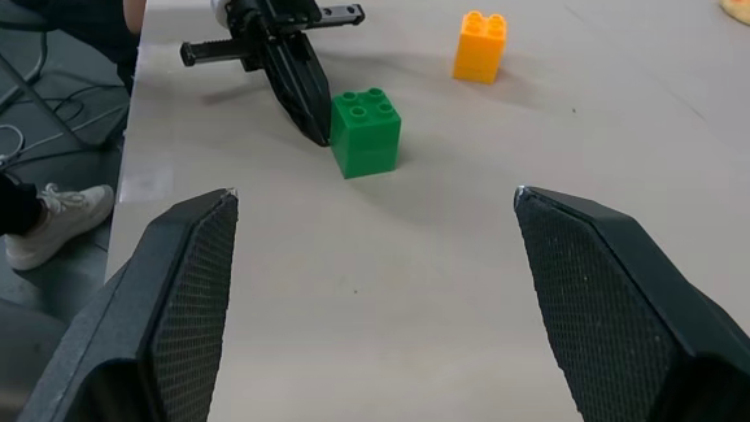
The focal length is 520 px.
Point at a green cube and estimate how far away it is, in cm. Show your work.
Location: (367, 134)
Edge pixels: (359, 91), (371, 174)
Span in the image = √((371 - 359)² + (174 - 91)²) = 84 px
Real span ≈ 4.8 cm
Distance from the camera = focal length · real span / span in the image = 520 · 4.8 / 84 = 29.7 cm
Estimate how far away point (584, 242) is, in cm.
7.7
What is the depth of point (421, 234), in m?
0.259
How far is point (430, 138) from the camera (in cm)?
31.9
